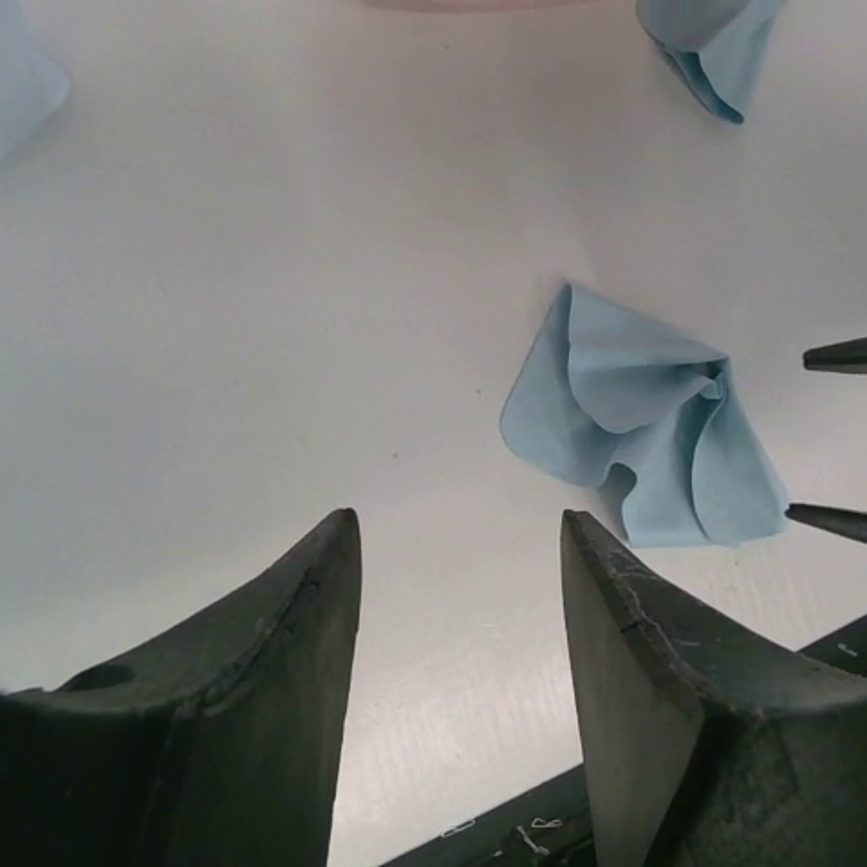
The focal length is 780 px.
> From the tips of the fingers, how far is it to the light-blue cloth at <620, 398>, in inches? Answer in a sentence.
Distance from the claw tips to the light-blue cloth at <620, 398> is estimated at 6 inches.
